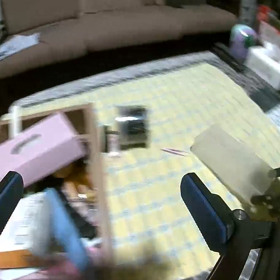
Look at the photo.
Camera distance of the wooden crate seen at (100, 167)?
(a) 28.9 centimeters
(b) 18.9 centimeters
Answer: (a) 28.9 centimeters
Please identify which of the yellow-and-blue checked cloth seen at (164, 136) and pixel (13, 175) is nearest the camera.
(a) the yellow-and-blue checked cloth seen at (164, 136)
(b) pixel (13, 175)
Answer: (b) pixel (13, 175)
Under 20 centimeters from the camera, the pale block seen at (235, 158)?
(a) Yes
(b) No
Answer: (b) No
Say the depth of pixel (121, 247).
(a) 29.2 centimeters
(b) 17.1 centimeters
Answer: (a) 29.2 centimeters
What's the range from the camera to pixel (18, 129)?
(a) 34.9 centimeters
(b) 55.9 centimeters
Answer: (a) 34.9 centimeters
Camera distance of pixel (175, 21)?
(a) 106.4 centimeters
(b) 226.0 centimeters
(c) 50.1 centimeters
Answer: (a) 106.4 centimeters
How far is pixel (143, 260) from me, looking through this camera?
(a) 17.5 centimeters
(b) 27.9 centimeters
Answer: (b) 27.9 centimeters
